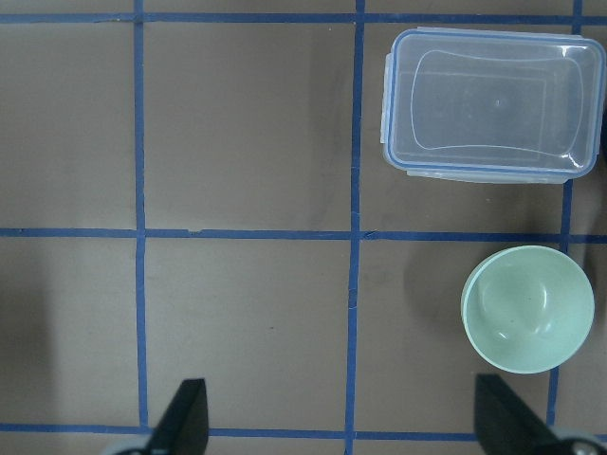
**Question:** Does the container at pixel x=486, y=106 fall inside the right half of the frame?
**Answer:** yes

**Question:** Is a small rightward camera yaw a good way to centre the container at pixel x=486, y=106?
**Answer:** yes

